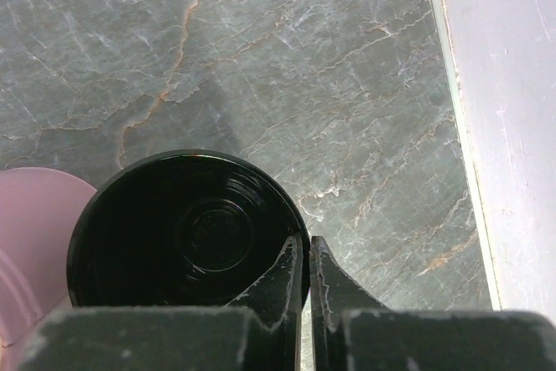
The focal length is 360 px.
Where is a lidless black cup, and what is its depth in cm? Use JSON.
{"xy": [185, 226], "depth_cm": 18.4}
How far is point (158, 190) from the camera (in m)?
0.16
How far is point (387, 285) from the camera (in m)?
0.33
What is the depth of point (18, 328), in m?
0.12
